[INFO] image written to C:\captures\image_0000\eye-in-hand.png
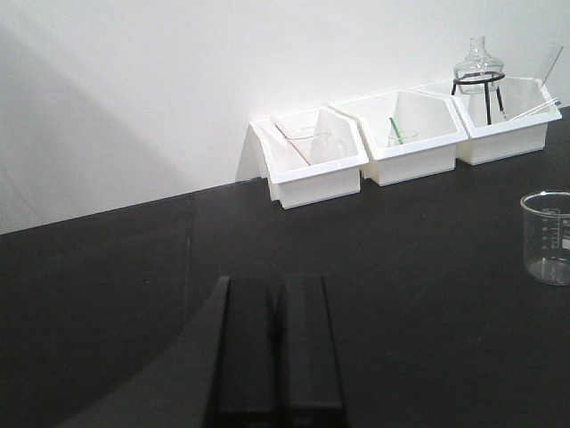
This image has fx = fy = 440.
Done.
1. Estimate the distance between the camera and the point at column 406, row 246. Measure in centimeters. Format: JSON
{"answer_cm": 53.4}
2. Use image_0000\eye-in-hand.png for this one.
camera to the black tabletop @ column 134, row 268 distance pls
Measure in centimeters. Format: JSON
{"answer_cm": 60.9}
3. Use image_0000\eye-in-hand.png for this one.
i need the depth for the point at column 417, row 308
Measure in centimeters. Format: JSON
{"answer_cm": 42.2}
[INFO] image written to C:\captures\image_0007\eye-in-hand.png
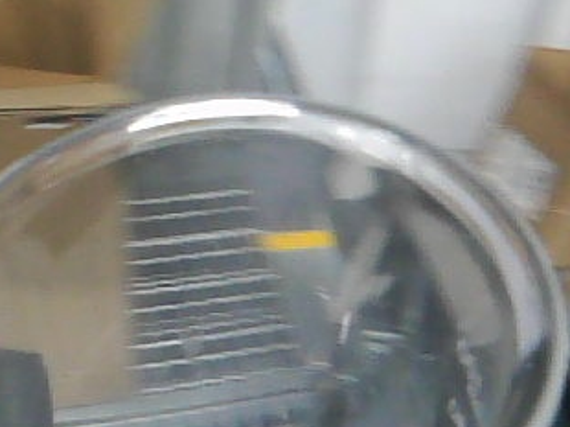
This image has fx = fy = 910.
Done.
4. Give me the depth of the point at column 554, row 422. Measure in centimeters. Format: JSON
{"answer_cm": 9.2}
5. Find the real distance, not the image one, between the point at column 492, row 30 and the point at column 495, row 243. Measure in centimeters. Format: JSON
{"answer_cm": 136.7}
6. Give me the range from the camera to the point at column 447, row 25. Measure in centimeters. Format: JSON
{"answer_cm": 139.2}
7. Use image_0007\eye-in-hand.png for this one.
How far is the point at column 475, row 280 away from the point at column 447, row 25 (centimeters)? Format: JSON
{"answer_cm": 134.7}
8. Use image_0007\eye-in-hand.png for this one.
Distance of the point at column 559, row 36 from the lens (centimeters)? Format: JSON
{"answer_cm": 132.1}
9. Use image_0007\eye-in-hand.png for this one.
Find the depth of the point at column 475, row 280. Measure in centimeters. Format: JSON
{"answer_cm": 9.8}
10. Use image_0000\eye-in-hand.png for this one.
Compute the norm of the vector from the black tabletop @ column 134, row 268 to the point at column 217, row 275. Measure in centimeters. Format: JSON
{"answer_cm": 13.5}
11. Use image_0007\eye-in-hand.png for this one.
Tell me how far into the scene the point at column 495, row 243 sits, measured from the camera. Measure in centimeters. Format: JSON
{"answer_cm": 9.8}
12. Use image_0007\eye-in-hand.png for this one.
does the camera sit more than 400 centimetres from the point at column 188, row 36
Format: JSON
{"answer": false}
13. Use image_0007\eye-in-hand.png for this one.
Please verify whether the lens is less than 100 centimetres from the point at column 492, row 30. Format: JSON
{"answer": false}
